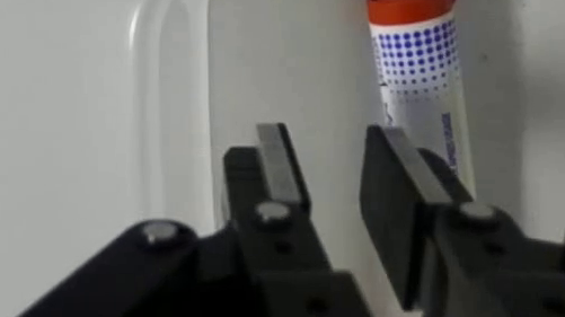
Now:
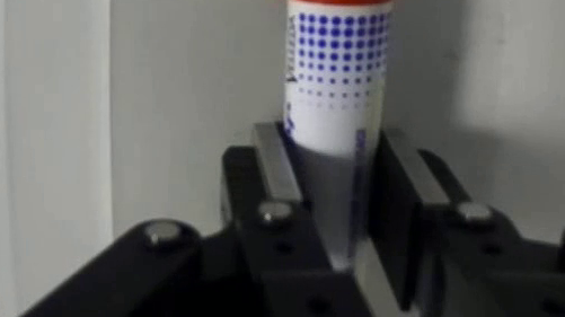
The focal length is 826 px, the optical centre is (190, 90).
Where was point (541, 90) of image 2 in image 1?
[560, 79]
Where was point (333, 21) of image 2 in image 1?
[405, 37]
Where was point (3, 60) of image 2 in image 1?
[128, 90]
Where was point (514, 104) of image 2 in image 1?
[539, 91]
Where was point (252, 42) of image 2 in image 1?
[326, 59]
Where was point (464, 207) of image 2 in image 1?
on the gripper
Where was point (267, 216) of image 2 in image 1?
on the gripper
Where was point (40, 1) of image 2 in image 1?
[155, 41]
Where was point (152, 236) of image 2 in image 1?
on the gripper
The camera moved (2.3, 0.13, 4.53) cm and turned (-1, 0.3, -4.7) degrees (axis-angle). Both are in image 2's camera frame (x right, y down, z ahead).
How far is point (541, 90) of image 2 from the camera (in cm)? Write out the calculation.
Match in image 1: (560, 79)
Lens distortion: small
Without the rotation = (560, 79) rotated by (1, -0.3, 4.7) degrees = (555, 95)
Parallax in x = 555 - 541 = 14 px
Pixels from centre = 555 - 190 = 365 px
Depth = (focal length · move right - pixels from centre · move ahead) / parallax = (826 · 2.3 - 365 · 4.53) / 14 = (1899.8 - 1653.45) / 14 = 246.35 / 14 = 17.6 cm
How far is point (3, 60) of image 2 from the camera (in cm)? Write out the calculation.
Match in image 1: (128, 90)
Lens distortion: small
Without the rotation = (128, 90) rotated by (1, -0.3, 4.7) degrees = (124, 70)
Parallax in x = 124 - 3 = 121 px
Pixels from centre = 124 - 190 = -66 px
Depth = (focal length · move right - pixels from centre · move ahead) / parallax = (826 · 2.3 - (-66) · 4.53) / 121 = (1899.8 - (-298.98)) / 121 = 2198.78 / 121 = 18.2 cm
